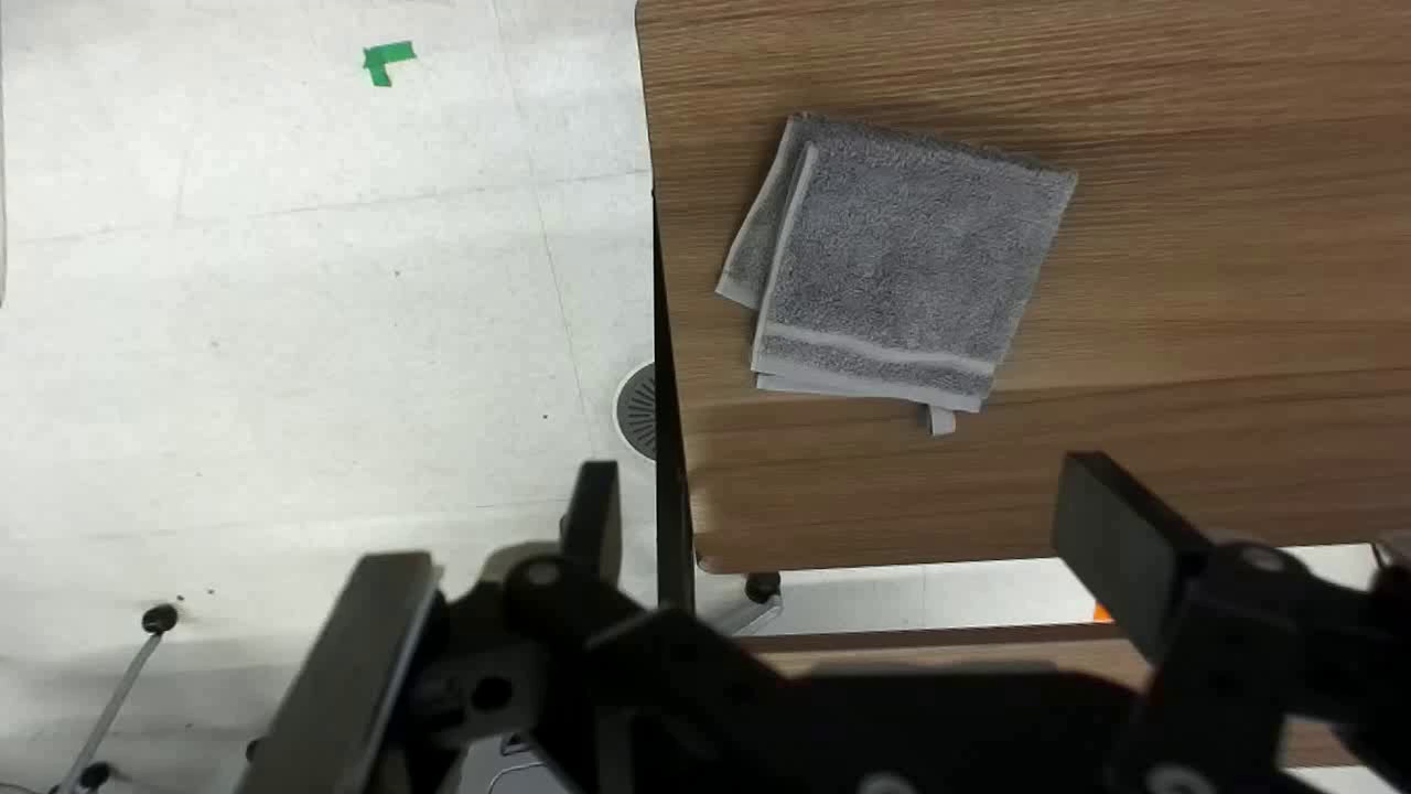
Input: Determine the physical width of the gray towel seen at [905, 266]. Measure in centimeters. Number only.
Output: 20
